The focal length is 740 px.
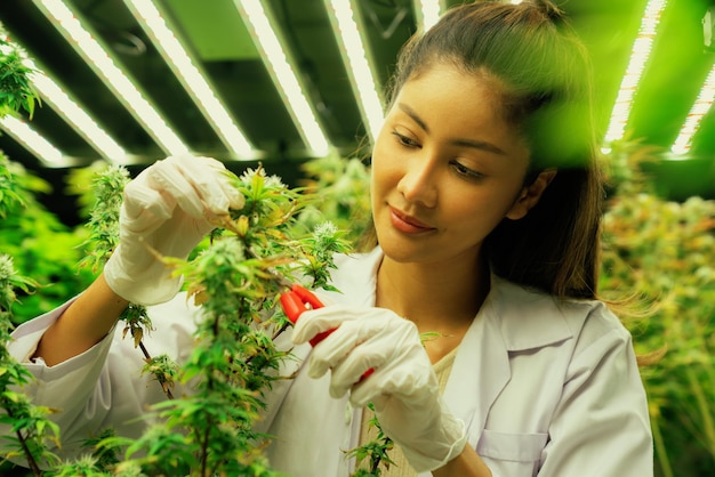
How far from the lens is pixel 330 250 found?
1.14 metres

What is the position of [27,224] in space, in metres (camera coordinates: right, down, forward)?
(-1.01, -0.04, 2.28)

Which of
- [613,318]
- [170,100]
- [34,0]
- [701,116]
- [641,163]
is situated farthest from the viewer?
[170,100]

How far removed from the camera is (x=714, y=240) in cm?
352

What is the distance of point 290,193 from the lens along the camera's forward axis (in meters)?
1.00

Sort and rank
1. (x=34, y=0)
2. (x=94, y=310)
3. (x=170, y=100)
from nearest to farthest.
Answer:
(x=94, y=310), (x=34, y=0), (x=170, y=100)

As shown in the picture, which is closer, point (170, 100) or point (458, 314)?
point (458, 314)

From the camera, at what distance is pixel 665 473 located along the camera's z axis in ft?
12.7

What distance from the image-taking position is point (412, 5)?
337cm

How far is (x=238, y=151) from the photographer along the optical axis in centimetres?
496

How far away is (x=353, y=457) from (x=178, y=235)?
18.5 inches

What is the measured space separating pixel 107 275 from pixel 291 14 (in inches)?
103

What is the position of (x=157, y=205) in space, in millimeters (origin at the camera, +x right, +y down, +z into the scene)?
(-278, -45, 1028)

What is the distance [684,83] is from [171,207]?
2.56 ft

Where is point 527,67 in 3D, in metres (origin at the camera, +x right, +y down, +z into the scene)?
(0.32, -0.32, 1.38)

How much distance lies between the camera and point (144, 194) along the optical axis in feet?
3.36

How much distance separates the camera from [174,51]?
353 centimetres

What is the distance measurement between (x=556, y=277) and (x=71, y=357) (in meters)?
1.01

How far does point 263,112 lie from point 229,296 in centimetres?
393

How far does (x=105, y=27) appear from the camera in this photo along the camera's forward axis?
11.7 feet

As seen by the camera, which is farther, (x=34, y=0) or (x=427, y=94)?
(x=34, y=0)

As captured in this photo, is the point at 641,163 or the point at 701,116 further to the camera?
the point at 641,163

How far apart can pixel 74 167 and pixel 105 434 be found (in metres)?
4.61
